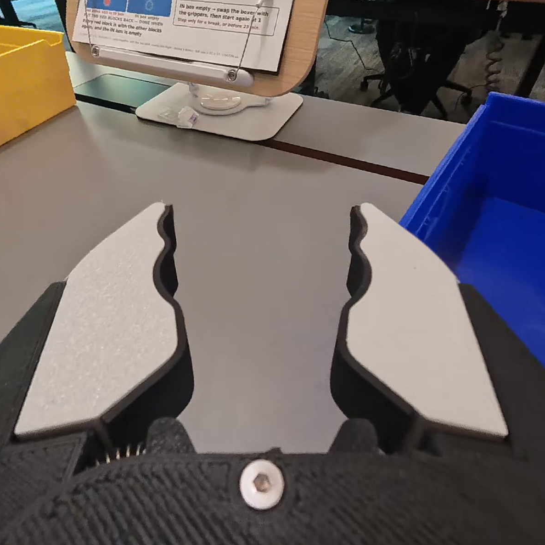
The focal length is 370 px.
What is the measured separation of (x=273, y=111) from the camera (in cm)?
52.8

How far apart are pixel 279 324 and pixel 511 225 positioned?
255 mm

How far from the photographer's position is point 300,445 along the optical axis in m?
0.237

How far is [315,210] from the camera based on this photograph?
0.382m

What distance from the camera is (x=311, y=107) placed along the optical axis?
54.4 centimetres

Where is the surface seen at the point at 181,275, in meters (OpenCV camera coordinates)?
(-0.080, -0.001, 0.323)

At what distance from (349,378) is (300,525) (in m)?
0.029

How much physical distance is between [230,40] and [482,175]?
30.5cm

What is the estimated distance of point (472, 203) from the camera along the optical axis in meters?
0.385

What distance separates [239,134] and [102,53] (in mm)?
192

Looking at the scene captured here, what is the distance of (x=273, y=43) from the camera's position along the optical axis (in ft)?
1.163

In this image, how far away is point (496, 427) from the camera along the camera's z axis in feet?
0.214

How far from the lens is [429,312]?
8.4 cm

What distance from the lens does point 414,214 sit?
0.219m

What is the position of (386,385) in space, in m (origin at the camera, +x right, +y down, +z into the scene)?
(0.020, 0.019, 0.070)

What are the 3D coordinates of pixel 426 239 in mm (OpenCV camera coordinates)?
(122, -29, 295)
